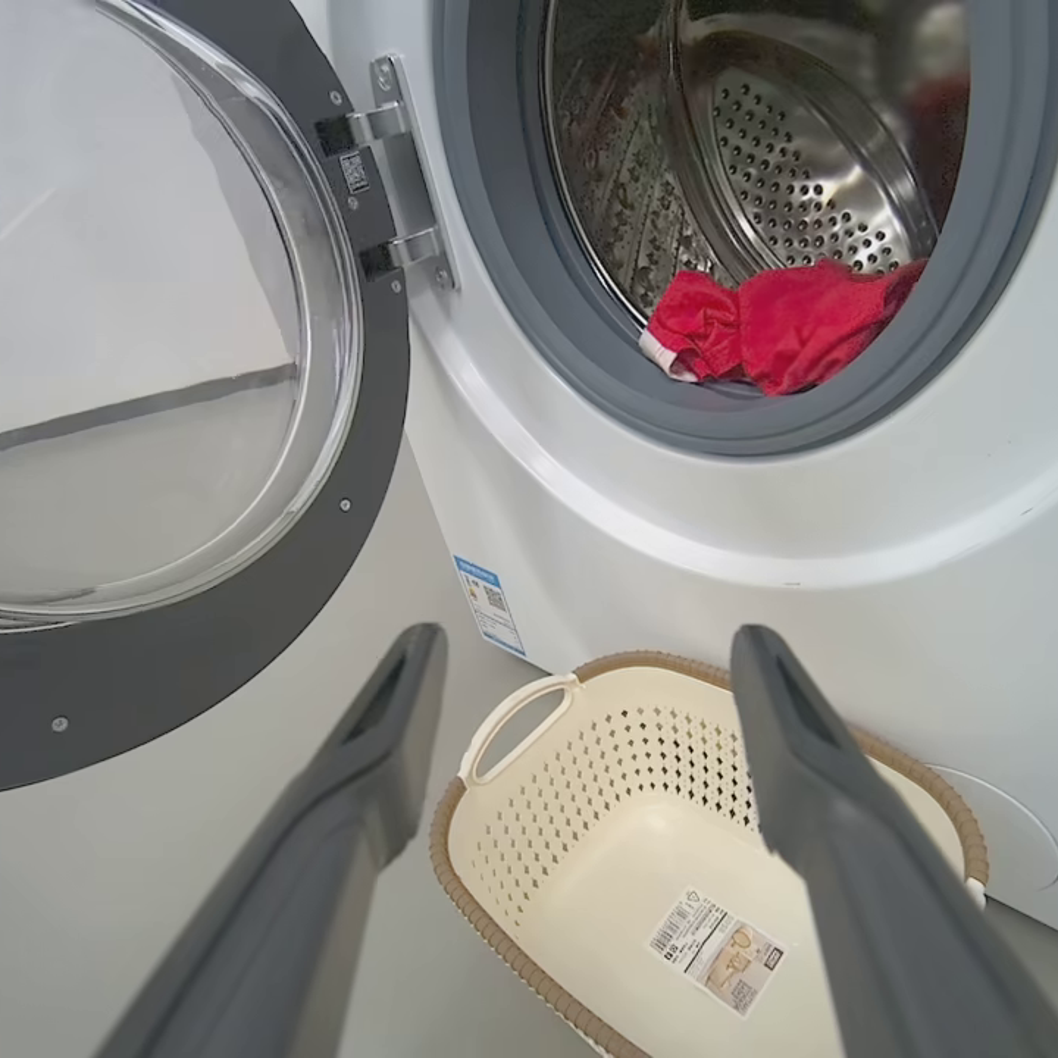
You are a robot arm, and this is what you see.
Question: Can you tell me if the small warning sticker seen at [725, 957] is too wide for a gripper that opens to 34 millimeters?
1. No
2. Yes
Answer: 2.

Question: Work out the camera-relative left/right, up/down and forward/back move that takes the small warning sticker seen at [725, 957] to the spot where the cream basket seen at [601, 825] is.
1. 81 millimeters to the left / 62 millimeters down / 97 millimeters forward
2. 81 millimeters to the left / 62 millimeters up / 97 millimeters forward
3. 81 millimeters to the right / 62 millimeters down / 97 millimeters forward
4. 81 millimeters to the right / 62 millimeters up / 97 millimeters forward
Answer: 2.

